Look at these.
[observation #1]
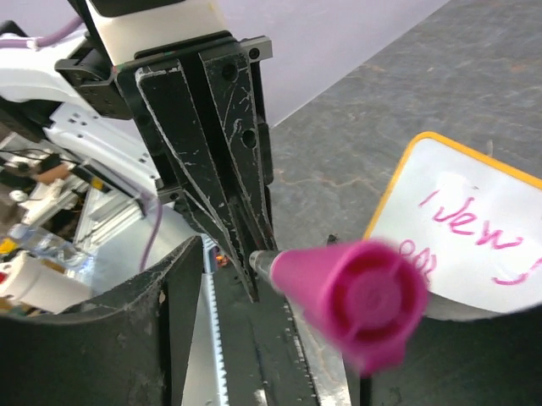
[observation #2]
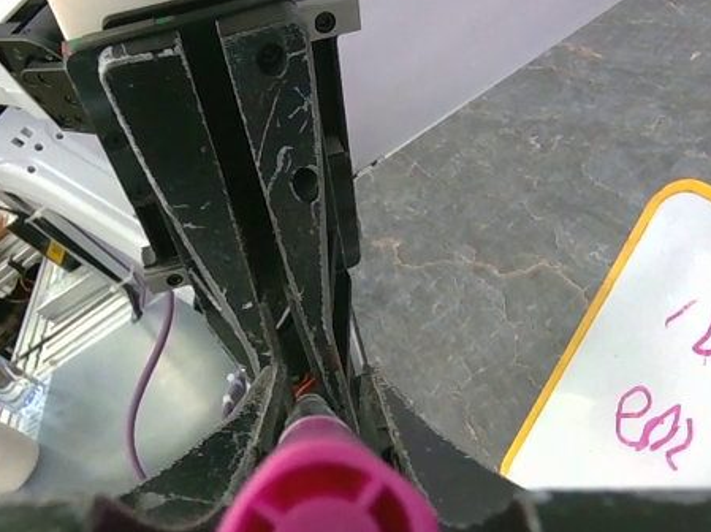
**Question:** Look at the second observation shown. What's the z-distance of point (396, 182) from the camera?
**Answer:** 27.2 inches.

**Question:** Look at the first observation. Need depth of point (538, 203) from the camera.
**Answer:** 8.6 inches.

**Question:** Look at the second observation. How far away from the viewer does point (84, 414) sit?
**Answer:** 29.2 inches.

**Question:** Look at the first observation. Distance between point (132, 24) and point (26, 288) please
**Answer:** 27.0 inches.

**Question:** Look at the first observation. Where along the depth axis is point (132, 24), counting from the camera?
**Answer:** 5.8 inches.

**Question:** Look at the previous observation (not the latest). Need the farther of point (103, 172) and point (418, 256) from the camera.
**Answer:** Point (103, 172).

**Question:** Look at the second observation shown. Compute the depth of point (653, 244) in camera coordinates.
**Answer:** 12.1 inches.

